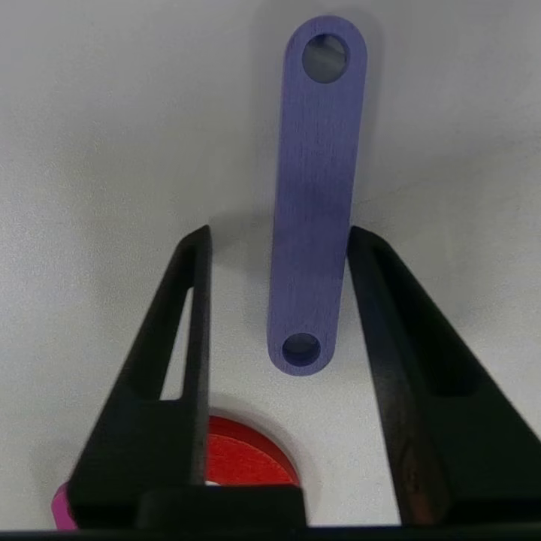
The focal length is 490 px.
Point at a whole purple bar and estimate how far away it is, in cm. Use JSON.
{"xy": [322, 91], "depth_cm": 10.4}
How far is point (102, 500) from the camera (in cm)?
6.3
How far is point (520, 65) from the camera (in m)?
0.112
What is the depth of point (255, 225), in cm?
12.5
